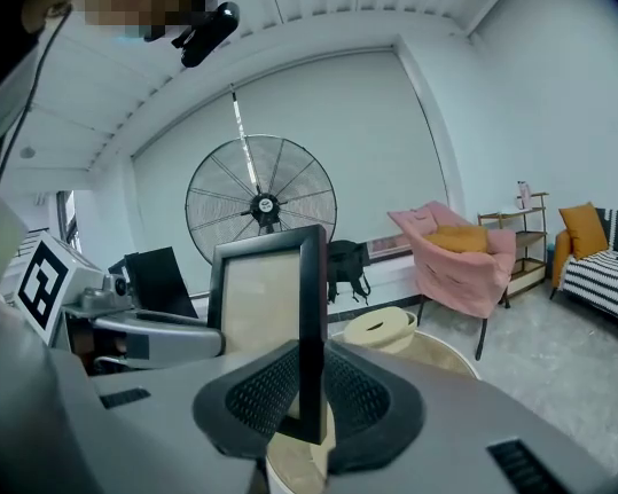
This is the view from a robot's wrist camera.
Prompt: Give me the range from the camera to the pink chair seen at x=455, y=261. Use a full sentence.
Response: The pink chair seen at x=455, y=261 has a depth from the camera of 71.4 centimeters.

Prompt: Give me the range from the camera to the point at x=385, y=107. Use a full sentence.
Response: The point at x=385, y=107 has a depth from the camera of 129.6 centimeters.

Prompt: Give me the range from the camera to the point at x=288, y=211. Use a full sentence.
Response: The point at x=288, y=211 has a depth from the camera of 90.5 centimeters.

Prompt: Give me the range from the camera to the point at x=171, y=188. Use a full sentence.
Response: The point at x=171, y=188 has a depth from the camera of 168.6 centimeters.

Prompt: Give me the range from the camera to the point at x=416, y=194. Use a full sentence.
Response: The point at x=416, y=194 has a depth from the camera of 138.6 centimeters.

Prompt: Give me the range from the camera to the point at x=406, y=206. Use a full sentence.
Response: The point at x=406, y=206 has a depth from the camera of 142.0 centimeters.

